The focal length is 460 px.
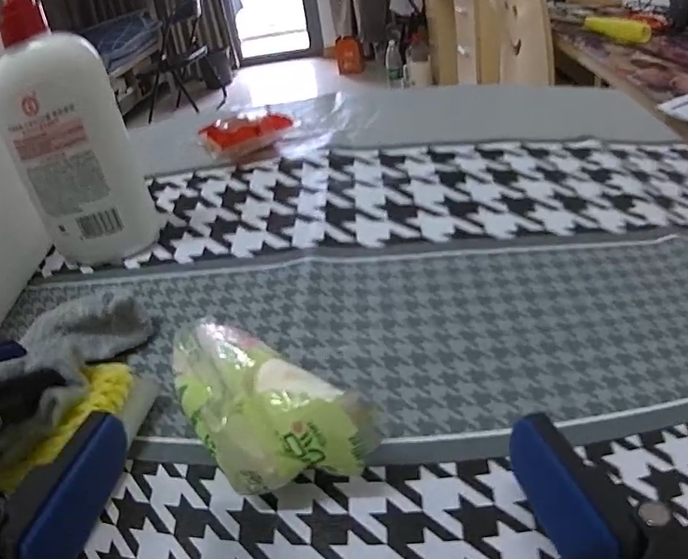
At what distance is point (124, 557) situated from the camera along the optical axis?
0.128m

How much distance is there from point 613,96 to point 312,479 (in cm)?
46.3

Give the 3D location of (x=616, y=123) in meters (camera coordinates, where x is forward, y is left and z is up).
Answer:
(0.344, -0.246, 0.138)

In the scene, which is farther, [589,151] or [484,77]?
[484,77]

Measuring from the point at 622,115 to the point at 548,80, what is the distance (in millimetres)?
380

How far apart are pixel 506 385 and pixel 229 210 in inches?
8.06

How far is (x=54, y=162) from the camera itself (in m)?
0.213

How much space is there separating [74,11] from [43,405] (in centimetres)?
427.0

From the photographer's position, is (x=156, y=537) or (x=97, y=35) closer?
(x=156, y=537)

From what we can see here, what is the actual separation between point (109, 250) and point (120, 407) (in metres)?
0.133

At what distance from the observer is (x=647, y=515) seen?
0.207 feet

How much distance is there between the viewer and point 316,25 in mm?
3297

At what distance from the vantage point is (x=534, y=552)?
0.119 meters

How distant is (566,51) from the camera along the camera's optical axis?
0.634 meters

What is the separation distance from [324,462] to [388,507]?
0.114 feet

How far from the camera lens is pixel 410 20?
249.2 centimetres

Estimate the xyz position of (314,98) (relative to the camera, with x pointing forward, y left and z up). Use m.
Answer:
(0.433, 0.028, 0.179)

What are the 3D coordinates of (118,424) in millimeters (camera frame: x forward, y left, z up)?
(104, 57, -37)

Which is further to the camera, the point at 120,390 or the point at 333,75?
the point at 333,75

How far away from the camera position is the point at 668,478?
0.126 m

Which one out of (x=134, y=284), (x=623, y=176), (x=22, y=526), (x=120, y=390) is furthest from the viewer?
(x=623, y=176)

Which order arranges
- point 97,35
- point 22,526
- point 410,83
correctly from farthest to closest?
point 97,35, point 410,83, point 22,526

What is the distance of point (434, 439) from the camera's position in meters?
0.157
